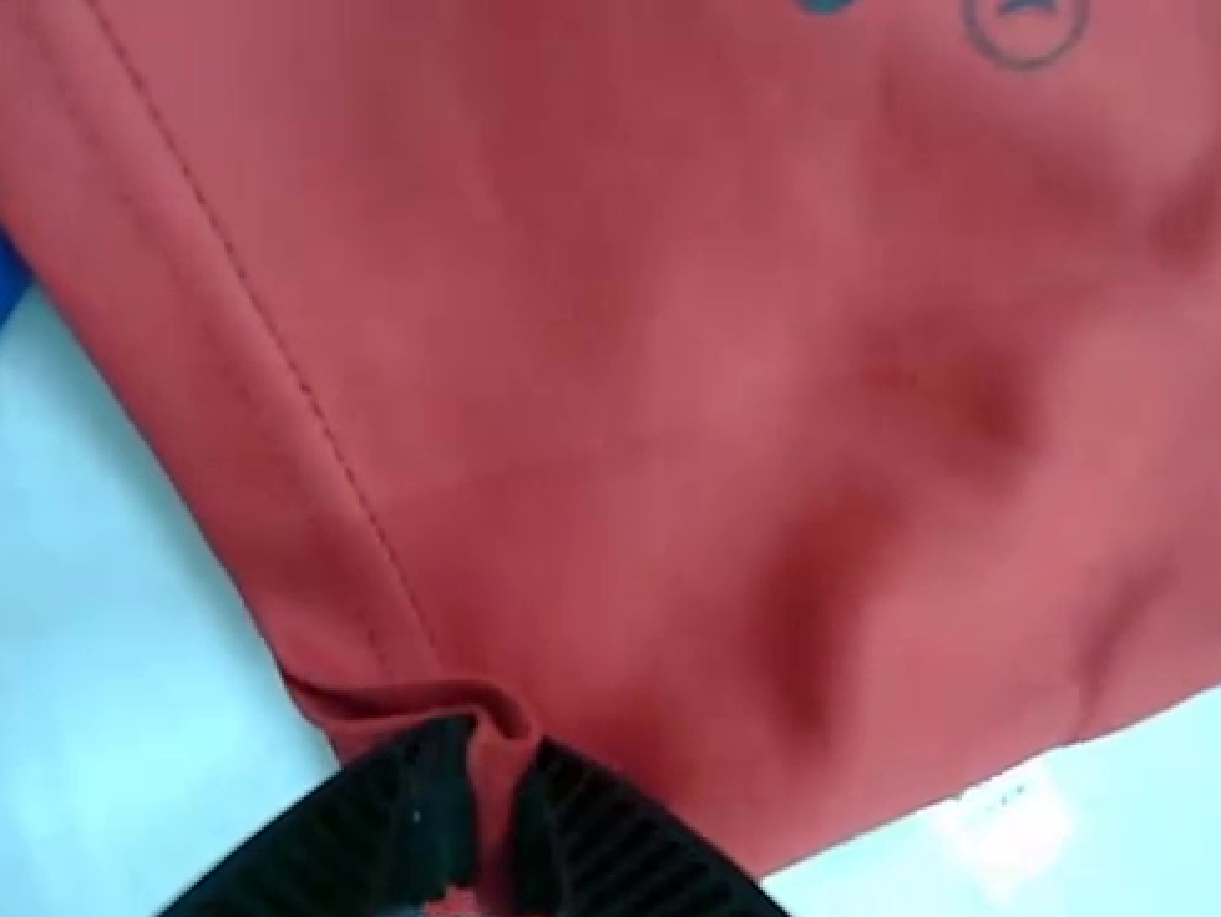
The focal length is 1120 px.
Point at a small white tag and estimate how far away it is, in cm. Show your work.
Location: (1005, 828)
Edges: (959, 861), (1065, 800)
Apparent size = √((1065 − 959)² + (861 − 800)²) = 122 px
Physical size ≈ 1.6 cm
Depth = focal length × physical size ÷ apparent size = 1120 × 1.6 ÷ 122 = 14.7 cm
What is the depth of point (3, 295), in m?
0.119
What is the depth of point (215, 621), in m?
0.144
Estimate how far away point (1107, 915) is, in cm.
15.9
